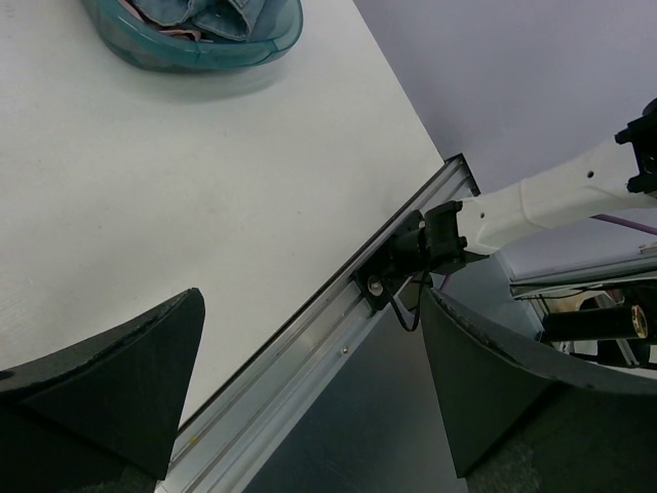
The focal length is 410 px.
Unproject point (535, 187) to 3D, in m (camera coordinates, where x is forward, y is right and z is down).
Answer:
(0.416, 0.217, -0.066)

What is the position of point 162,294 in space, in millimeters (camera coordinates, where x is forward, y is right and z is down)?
(396, -161, 43)

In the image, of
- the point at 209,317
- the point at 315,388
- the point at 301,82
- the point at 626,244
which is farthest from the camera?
the point at 626,244

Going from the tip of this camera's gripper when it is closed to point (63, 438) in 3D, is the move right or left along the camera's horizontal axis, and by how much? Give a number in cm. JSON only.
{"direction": "left", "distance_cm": 4.2}

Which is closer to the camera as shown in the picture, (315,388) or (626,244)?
(315,388)

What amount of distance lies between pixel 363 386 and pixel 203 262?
0.27 meters

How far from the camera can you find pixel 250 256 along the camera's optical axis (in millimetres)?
468

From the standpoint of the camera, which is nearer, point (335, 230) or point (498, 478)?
point (498, 478)

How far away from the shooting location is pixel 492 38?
0.67 m

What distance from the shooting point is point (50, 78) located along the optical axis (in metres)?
0.38

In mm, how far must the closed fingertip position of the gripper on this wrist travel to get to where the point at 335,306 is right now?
386

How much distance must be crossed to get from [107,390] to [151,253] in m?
0.34

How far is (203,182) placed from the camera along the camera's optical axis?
1.483ft

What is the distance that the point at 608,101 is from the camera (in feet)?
2.03

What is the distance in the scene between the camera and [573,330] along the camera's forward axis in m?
0.85

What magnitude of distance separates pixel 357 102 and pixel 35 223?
489 mm

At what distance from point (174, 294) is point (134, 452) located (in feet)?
1.06

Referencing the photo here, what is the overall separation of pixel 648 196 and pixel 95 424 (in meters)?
0.41

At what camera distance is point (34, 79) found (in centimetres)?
36.7

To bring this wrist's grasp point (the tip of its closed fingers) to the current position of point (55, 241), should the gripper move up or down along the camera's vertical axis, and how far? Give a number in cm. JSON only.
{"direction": "up", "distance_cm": 2.5}

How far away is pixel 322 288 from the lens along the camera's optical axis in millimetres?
528

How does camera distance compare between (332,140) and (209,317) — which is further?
(332,140)

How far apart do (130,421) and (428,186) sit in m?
0.69

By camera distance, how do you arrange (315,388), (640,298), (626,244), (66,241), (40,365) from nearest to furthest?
1. (40,365)
2. (66,241)
3. (315,388)
4. (626,244)
5. (640,298)

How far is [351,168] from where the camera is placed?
2.012 ft

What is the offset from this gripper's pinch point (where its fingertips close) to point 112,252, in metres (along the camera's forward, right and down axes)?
(0.226, -0.196, -0.016)

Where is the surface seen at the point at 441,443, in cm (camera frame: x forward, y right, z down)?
(60.1, 17.3, 28.8)
